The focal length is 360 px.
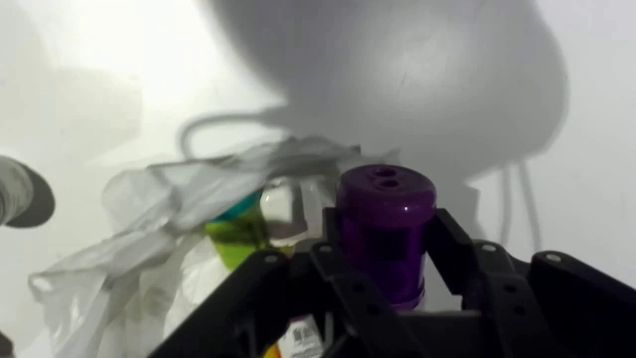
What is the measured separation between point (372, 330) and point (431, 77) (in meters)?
0.251

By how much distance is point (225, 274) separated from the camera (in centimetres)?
30.0

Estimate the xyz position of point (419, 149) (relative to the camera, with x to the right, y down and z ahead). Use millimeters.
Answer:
(83, -26, 305)

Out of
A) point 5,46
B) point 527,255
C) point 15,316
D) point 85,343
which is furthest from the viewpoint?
point 527,255

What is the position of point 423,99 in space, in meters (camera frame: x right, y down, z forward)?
(0.083, -0.066, 0.294)

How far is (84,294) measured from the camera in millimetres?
192

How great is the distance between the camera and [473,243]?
0.131m

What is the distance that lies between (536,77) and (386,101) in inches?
5.13

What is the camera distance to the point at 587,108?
32.0 centimetres

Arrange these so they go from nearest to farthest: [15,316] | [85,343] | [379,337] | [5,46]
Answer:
[379,337] < [85,343] < [5,46] < [15,316]

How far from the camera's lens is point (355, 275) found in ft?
0.337

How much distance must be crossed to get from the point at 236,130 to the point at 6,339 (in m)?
0.249

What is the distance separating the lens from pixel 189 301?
0.300 meters

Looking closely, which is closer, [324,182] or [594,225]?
[324,182]

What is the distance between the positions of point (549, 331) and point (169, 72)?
10.24 inches

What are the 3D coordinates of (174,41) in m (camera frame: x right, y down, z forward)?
(-0.100, -0.097, 0.252)

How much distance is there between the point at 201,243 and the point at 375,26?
0.695 feet

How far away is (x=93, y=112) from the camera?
0.256 metres

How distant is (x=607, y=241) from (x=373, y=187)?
339 mm

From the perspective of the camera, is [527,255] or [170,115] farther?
[527,255]

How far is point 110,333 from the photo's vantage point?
8.12 inches

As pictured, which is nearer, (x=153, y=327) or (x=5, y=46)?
(x=5, y=46)

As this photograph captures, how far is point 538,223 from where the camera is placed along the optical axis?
1.133 ft
